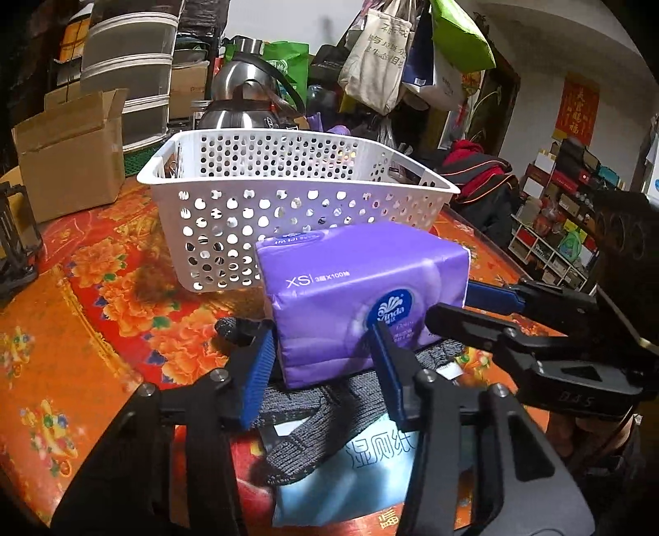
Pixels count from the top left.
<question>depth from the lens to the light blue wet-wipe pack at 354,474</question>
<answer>About 10.2cm from the camera.</answer>
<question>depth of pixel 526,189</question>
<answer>About 201.5cm from the camera.</answer>
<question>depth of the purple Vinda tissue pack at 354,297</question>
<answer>About 11.7cm from the camera.</answer>
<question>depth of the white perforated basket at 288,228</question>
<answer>About 19.5cm from the camera.</answer>
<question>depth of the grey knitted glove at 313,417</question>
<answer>About 11.7cm from the camera.</answer>
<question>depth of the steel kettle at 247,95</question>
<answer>About 35.1cm from the camera.</answer>
